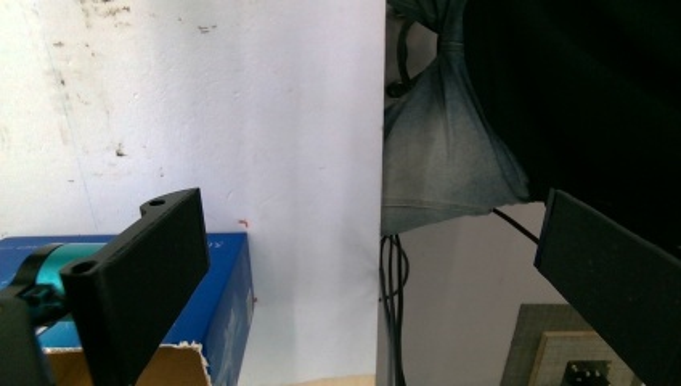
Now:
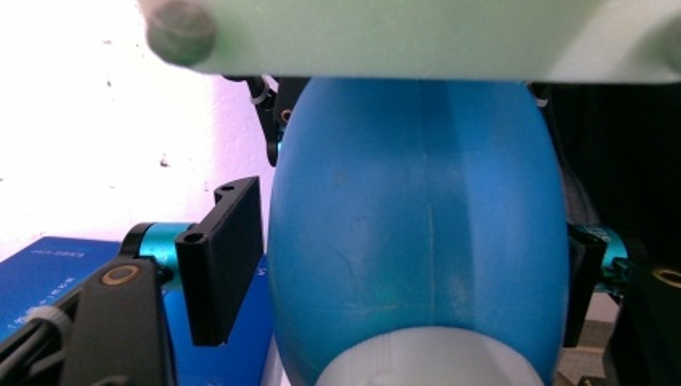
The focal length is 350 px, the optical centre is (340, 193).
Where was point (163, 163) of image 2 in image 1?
[118, 153]
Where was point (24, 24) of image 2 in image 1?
out of view
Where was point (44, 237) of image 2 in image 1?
[5, 238]
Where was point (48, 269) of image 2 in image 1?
[9, 259]
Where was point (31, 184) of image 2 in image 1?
out of view
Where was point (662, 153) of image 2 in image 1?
[557, 105]
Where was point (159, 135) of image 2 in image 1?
[114, 127]
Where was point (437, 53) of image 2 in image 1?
out of view
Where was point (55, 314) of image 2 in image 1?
out of view
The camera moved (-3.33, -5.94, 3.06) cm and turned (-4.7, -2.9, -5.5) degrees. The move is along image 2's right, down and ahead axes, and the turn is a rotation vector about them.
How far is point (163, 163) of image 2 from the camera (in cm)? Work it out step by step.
Same point in image 1: (118, 153)
Lens distortion: small
Without the rotation = (118, 153) rotated by (4.7, 2.9, 5.5) degrees = (145, 105)
Shift in y = 105 - 163 = -58 px
Pixels from centre = 105 - 193 = -88 px
Depth = (focal length * move down - pixels from centre * move ahead) / shift = (350 * (-5.94) - (-88) * 3.06) / (-58) = (-2079 - (-269.28)) / (-58) = -1809.72 / (-58) = 31.2 cm
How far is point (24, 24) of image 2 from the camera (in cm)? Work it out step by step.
Same point in image 1: out of view, so can't triangulate
Depth ≈ 26.5 cm
